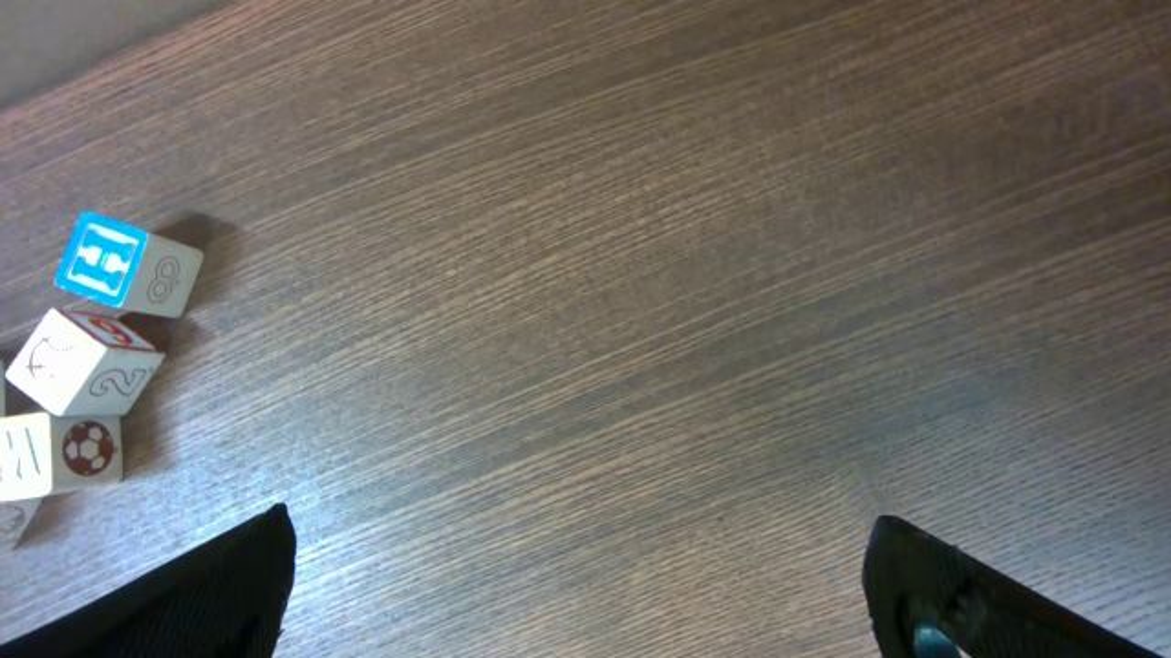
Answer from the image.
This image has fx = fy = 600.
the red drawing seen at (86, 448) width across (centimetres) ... 1.7
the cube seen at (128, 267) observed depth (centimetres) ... 21.6
